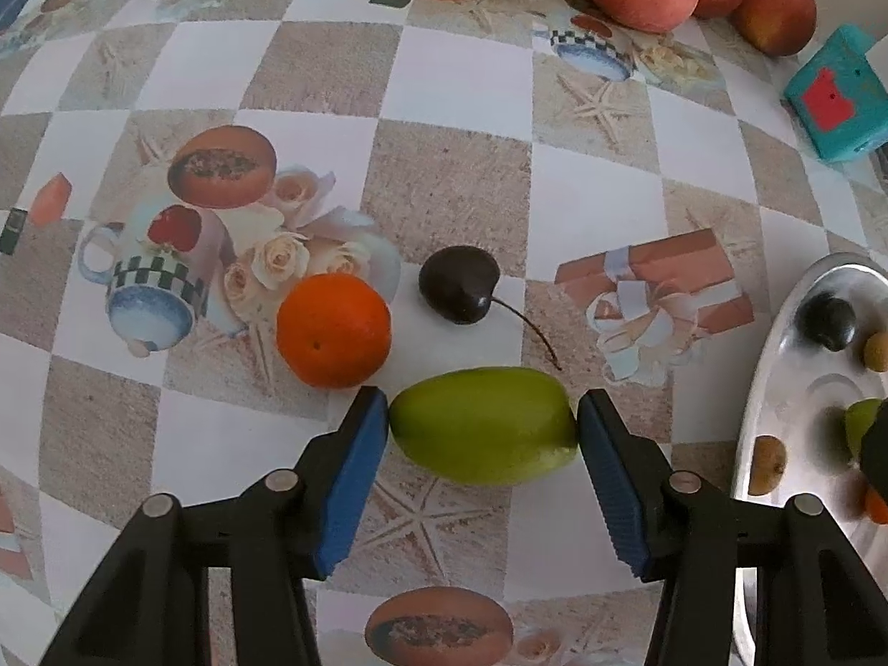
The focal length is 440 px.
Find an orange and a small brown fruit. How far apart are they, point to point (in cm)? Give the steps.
Orange: at (335, 331), depth ~ 12.1 cm
Small brown fruit: at (770, 454), depth ~ 14.1 cm
Gap in the image plane ~ 17.0 cm
Depth gap = 14.1 - 12.1 = 2.0 cm
Distance = sqrt(gap in the image plane**2 + depth gap**2) = sqrt(17.0**2 + 2.0**2) = 17.1 cm
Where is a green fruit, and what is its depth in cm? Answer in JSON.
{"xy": [483, 433], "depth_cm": 11.3}
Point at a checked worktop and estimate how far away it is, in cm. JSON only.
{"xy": [449, 177], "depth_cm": 17.3}
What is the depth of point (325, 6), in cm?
19.2
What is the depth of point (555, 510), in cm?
14.3
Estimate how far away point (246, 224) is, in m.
0.154
